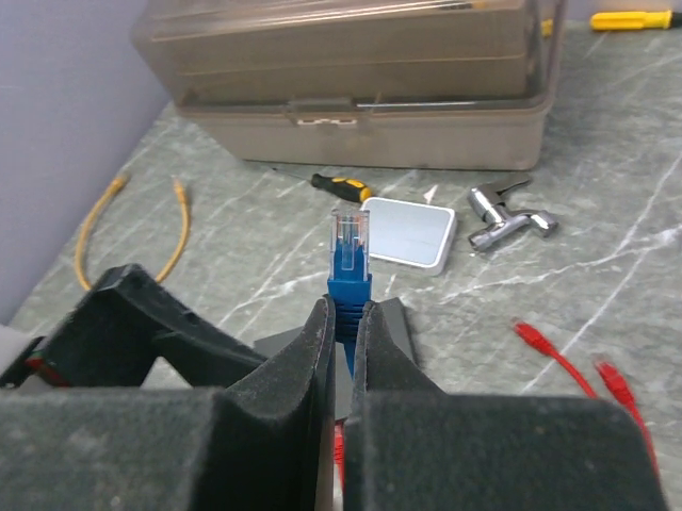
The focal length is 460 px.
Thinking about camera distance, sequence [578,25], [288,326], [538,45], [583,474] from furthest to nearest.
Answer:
[578,25]
[288,326]
[538,45]
[583,474]

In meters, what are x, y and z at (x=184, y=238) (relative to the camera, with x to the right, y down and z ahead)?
(-0.204, -0.022, 0.619)

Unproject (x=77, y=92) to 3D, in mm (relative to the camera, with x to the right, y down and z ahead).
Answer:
(-379, -236, 685)

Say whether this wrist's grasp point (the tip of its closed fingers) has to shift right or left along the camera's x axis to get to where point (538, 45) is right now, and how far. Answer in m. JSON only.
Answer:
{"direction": "right", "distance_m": 0.155}

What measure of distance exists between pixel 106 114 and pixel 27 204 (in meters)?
0.175

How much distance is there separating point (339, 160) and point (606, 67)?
325 millimetres

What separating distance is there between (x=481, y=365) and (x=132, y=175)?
589 mm

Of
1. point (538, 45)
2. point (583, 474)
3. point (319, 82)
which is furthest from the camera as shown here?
point (319, 82)

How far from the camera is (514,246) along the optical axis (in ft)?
1.482

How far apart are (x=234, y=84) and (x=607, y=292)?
16.74 inches

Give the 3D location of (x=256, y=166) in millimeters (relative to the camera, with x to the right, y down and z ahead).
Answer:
(-114, -121, 637)

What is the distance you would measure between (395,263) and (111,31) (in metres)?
0.566

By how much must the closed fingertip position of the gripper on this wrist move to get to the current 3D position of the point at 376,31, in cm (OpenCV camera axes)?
(2.6, -20.4, 23.0)

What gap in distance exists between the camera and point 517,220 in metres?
0.444

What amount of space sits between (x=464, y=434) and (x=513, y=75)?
40.6 cm

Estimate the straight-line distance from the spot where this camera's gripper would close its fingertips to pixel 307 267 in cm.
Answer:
38.4

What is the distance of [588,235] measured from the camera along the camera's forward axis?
429 millimetres

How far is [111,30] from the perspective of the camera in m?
0.701

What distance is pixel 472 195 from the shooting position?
0.467m

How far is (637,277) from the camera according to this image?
39.6cm

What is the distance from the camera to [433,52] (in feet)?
1.252

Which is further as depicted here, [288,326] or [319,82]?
[288,326]

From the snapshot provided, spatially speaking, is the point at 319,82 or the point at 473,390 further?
the point at 319,82

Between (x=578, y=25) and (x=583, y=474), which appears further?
(x=578, y=25)

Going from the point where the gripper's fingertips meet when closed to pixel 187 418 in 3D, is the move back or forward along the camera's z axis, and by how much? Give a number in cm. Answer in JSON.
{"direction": "back", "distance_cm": 11.6}

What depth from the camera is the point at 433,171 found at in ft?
1.731

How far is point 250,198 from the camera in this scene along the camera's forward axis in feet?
2.012
